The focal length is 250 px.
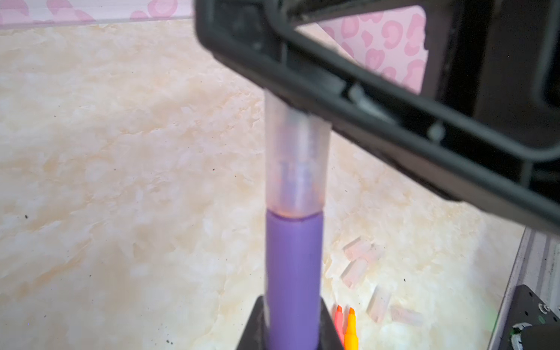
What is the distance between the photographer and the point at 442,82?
66 mm

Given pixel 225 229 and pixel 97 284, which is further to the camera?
pixel 225 229

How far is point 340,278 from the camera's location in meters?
0.314

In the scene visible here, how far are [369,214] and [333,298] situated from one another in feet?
0.444

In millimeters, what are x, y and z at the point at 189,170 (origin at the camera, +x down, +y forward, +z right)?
(-6, 330, -117)

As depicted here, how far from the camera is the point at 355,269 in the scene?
1.065 feet

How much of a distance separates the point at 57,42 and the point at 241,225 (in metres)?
0.373

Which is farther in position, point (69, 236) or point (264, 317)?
point (69, 236)

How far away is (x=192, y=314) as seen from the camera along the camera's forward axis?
25.0cm

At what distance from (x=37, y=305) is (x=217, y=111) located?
0.284 meters

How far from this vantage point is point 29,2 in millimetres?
383

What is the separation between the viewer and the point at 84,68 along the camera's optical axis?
1.200 ft

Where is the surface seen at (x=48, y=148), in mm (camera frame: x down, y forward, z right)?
(-29, 292, -261)

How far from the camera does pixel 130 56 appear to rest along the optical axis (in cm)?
40.4

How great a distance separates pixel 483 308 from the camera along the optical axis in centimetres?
35.4

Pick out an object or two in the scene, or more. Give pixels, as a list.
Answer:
- purple pen (294, 284)
- clear cap (295, 160)

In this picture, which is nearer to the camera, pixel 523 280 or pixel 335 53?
pixel 335 53

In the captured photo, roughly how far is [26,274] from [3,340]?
0.046 meters
